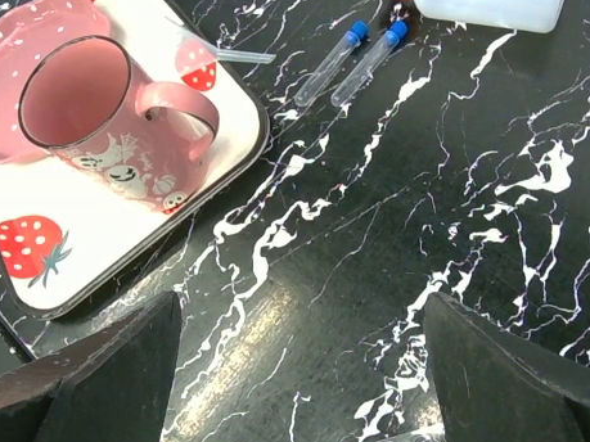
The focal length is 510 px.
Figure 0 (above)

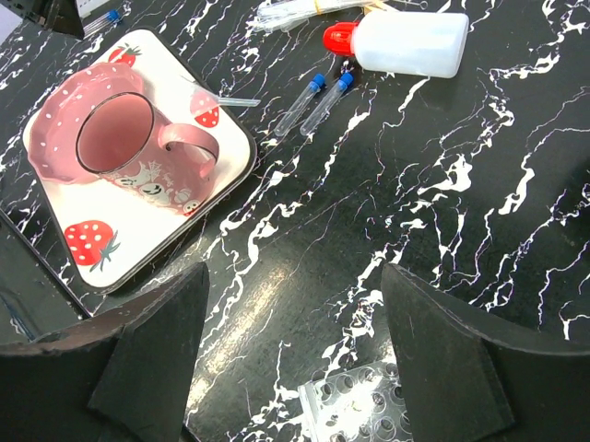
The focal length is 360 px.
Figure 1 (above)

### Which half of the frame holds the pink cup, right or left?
Left

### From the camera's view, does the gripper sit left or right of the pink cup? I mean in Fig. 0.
Right

